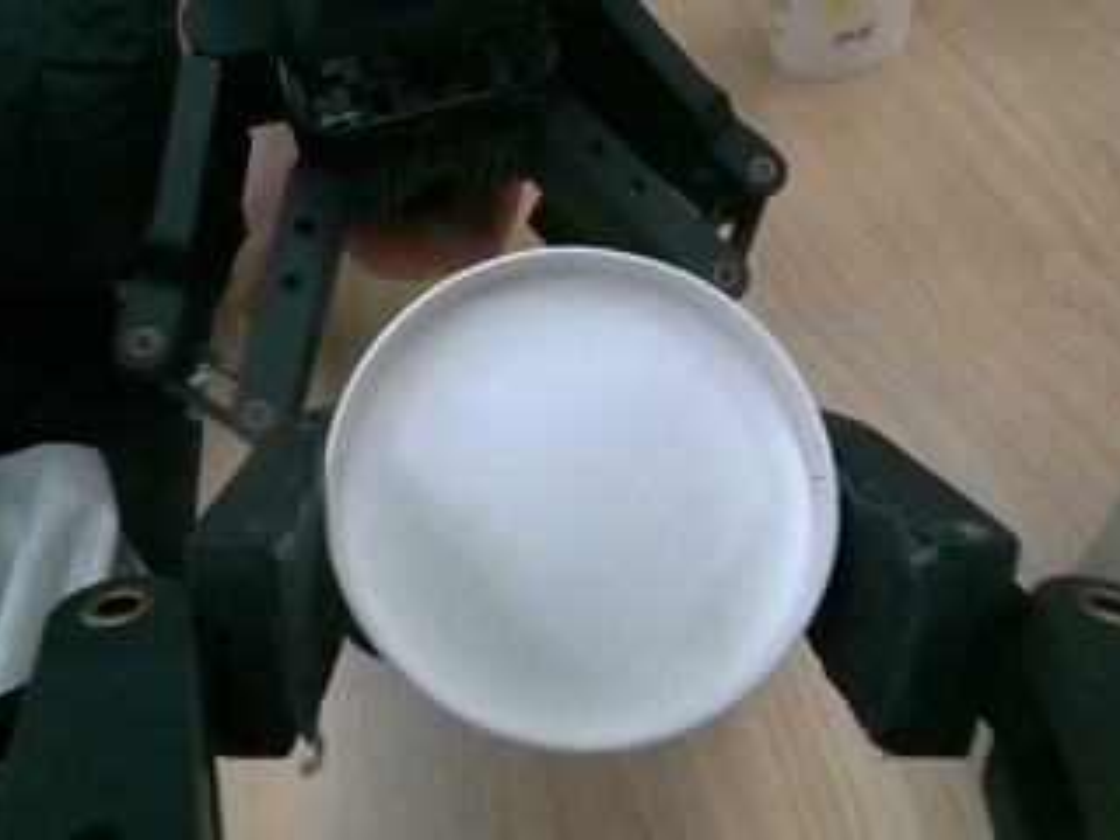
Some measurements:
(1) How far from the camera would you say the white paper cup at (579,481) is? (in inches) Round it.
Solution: It's 3 in away.
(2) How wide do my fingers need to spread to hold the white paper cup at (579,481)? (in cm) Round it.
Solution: Maybe 5 cm.
